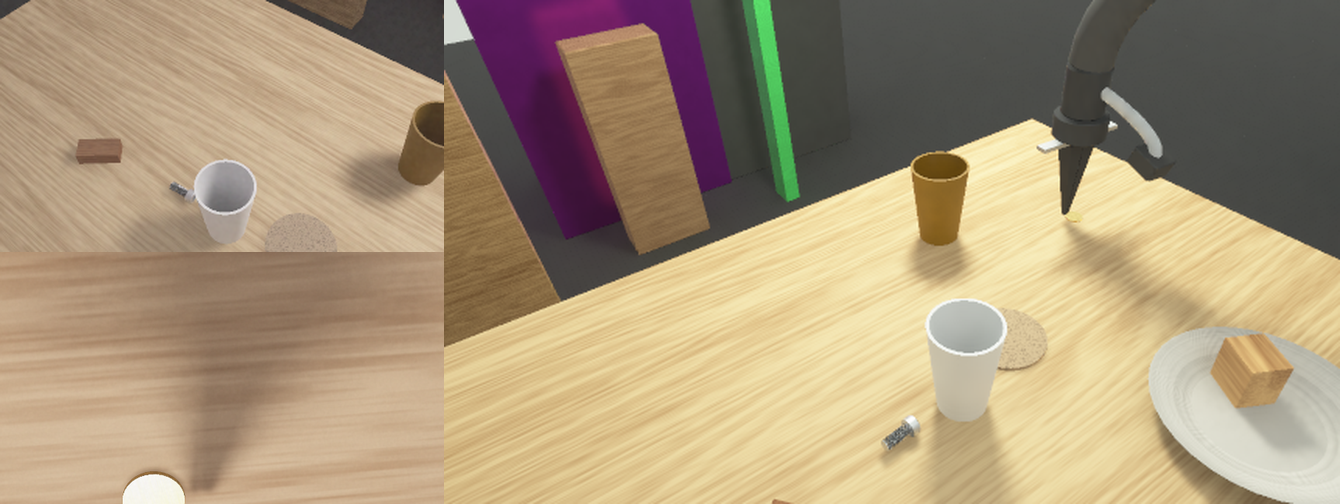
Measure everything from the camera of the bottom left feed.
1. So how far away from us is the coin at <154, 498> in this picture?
0.143 m.
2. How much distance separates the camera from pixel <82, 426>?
0.131 m.
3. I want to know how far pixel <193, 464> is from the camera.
0.142 m.
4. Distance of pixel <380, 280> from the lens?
0.127 m.
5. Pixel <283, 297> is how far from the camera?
0.125 m.
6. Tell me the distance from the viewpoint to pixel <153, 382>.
0.129 m.
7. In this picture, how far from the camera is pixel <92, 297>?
0.116 m.
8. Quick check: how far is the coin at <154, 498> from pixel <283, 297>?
0.087 m.
